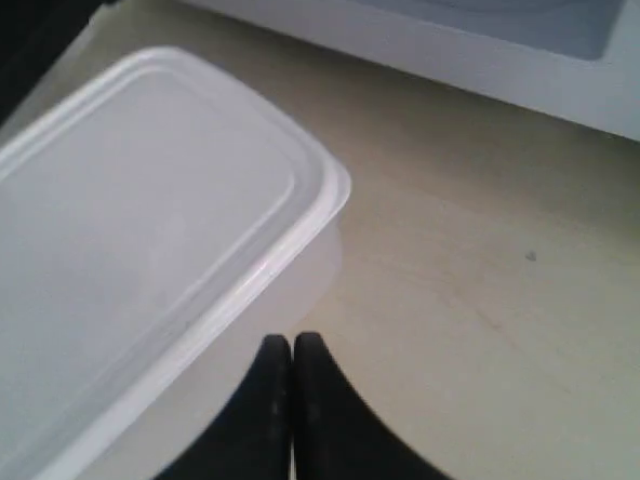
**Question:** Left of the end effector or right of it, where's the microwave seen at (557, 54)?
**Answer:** right

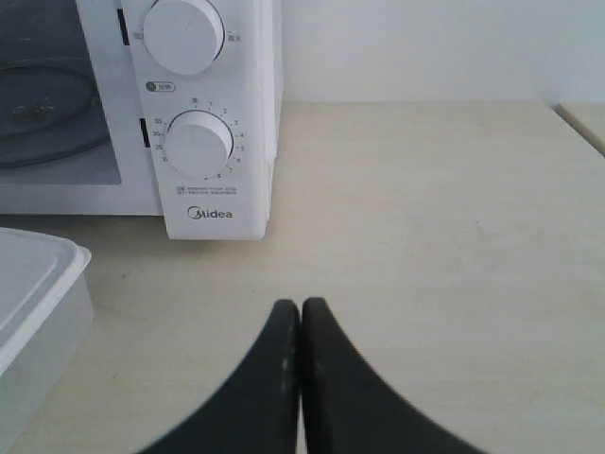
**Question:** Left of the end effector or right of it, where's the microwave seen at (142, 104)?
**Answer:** left

